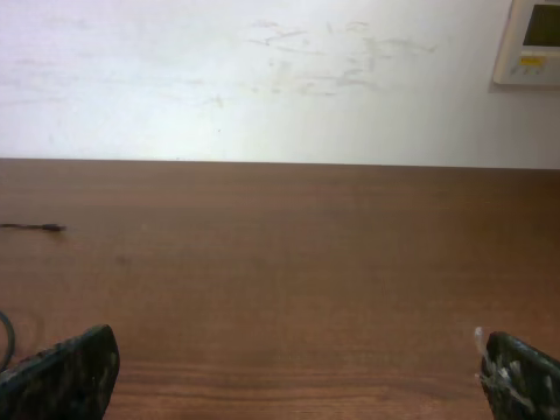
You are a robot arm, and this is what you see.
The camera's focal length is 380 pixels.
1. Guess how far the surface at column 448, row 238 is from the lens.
approx. 17.3 in
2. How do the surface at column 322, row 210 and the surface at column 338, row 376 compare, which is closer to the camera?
the surface at column 338, row 376
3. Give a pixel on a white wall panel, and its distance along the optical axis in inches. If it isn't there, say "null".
column 447, row 93, 22.3 in
